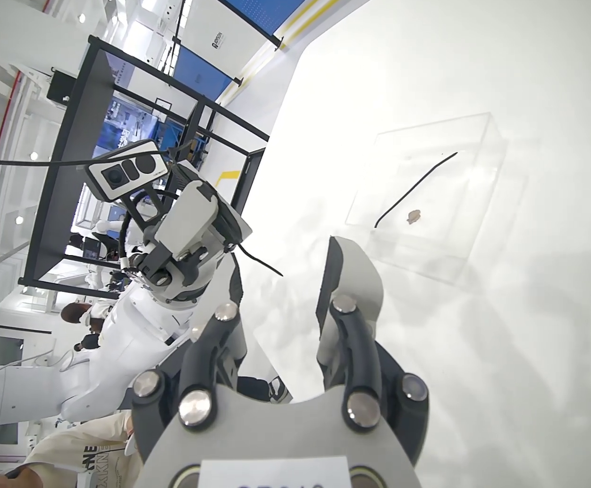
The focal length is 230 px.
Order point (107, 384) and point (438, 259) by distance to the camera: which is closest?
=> Point (438, 259)
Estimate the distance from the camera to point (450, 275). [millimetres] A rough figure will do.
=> 182 mm
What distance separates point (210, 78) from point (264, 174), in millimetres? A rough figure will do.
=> 4307 mm
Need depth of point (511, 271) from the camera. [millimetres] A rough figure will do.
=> 153 mm
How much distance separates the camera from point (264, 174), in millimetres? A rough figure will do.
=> 527 mm
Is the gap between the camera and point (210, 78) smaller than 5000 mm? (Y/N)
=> Y
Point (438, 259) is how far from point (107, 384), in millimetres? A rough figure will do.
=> 477 mm
